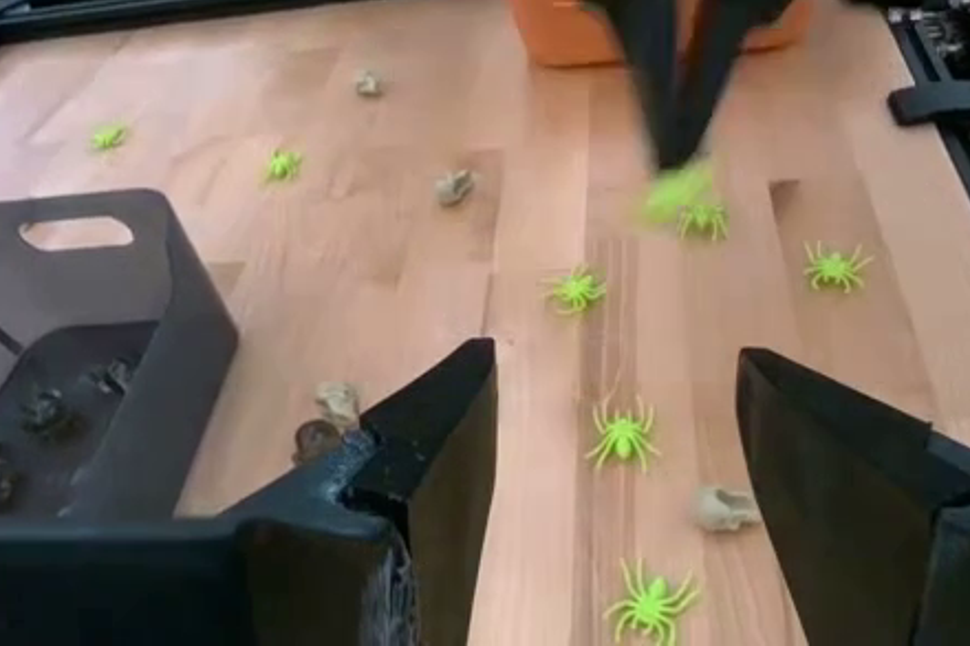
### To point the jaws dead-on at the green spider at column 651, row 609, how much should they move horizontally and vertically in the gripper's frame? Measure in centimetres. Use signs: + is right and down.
+2.7, +13.9

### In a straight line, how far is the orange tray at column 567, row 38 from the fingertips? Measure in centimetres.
37.0

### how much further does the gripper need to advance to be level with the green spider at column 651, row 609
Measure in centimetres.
8.9

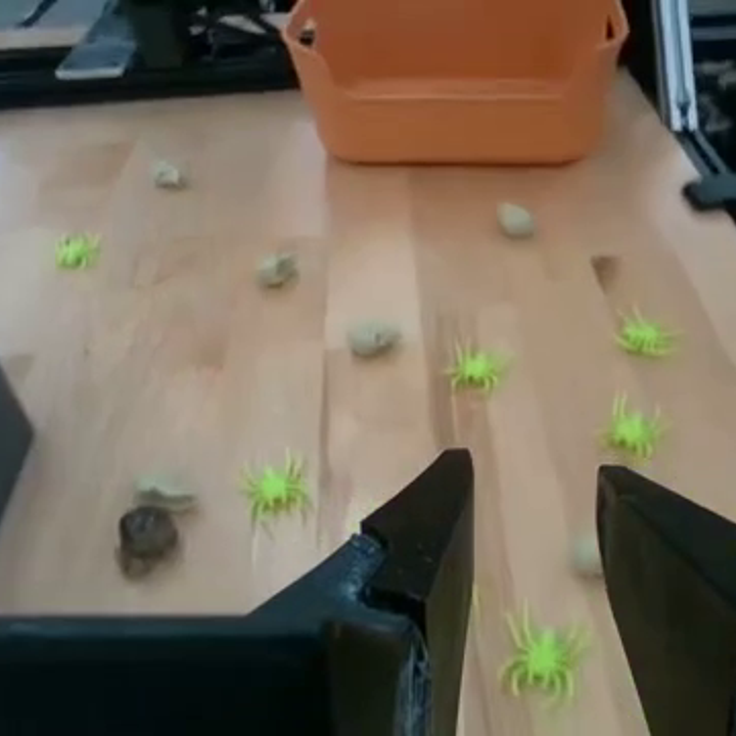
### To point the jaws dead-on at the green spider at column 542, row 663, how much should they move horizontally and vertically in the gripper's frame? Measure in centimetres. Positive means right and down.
+1.3, +10.3

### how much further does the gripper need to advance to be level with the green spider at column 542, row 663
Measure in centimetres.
7.0

